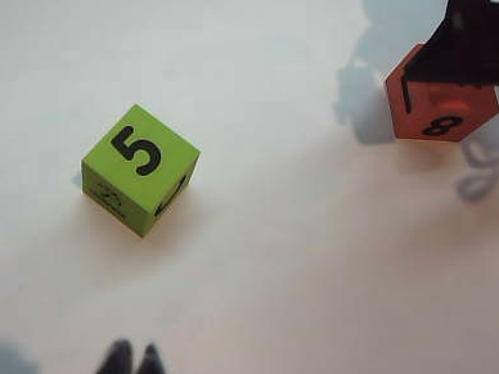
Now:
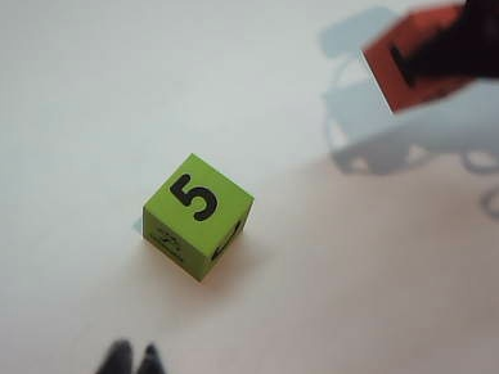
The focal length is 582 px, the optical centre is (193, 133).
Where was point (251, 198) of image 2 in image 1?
[197, 152]
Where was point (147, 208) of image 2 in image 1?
[86, 162]
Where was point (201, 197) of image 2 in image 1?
[144, 150]
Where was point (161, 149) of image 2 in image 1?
[103, 99]
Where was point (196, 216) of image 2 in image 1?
[138, 171]
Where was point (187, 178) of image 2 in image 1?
[129, 130]
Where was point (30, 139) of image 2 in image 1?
out of view
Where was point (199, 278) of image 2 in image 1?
[142, 234]
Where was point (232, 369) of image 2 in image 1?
[172, 327]
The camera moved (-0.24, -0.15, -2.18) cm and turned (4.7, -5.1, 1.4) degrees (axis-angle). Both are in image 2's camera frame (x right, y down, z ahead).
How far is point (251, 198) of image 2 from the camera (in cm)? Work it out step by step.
In image 1: (197, 152)
Lens distortion: small
Without the rotation = (197, 152) rotated by (-4.7, 5.1, -1.4) degrees = (250, 200)
Shift in y = 200 - 198 = 2 px, too small to triangulate
Depth by eye ≈ 36.7 cm
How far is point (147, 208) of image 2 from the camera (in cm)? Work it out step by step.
In image 1: (86, 162)
Lens distortion: small
Without the rotation = (86, 162) rotated by (-4.7, 5.1, -1.4) degrees = (140, 212)
Shift in x = 140 - 147 = -7 px, too small to triangulate
Depth by eye ≈ 35.8 cm
